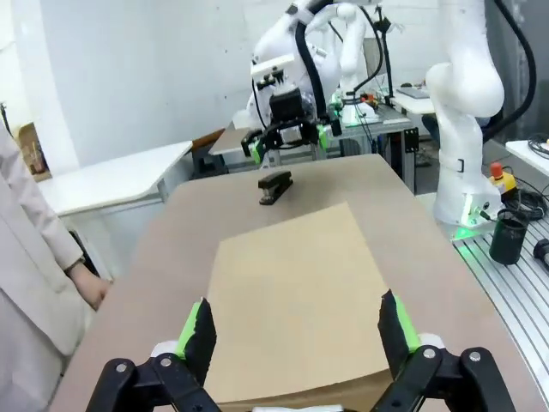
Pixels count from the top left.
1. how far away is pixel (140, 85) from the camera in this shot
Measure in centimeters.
232.9
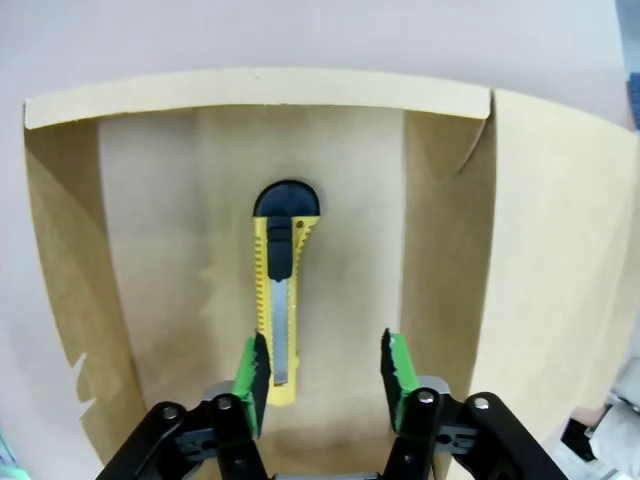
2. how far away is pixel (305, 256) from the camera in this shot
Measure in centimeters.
21.6
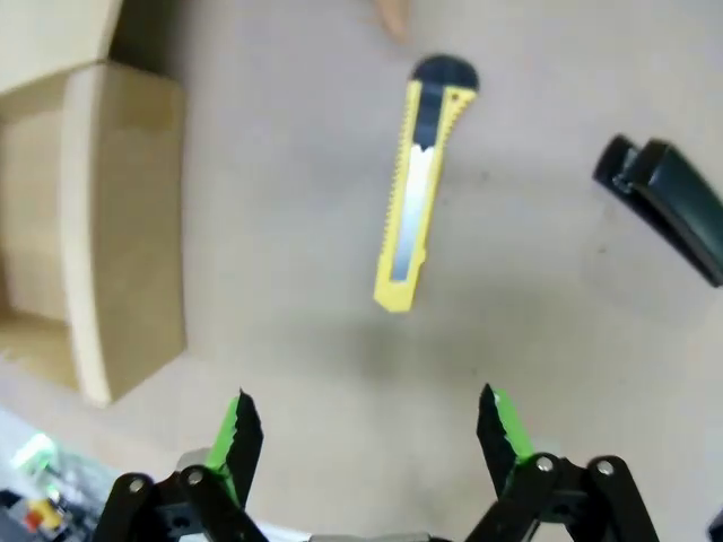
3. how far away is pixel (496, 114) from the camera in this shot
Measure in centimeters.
20.8
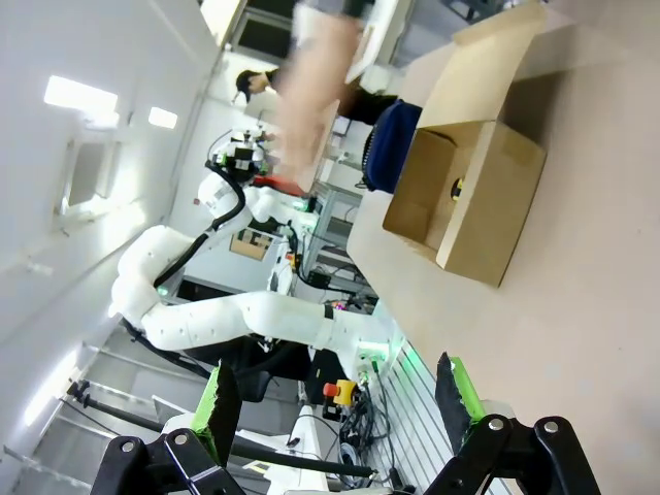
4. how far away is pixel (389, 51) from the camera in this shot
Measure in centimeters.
158.5
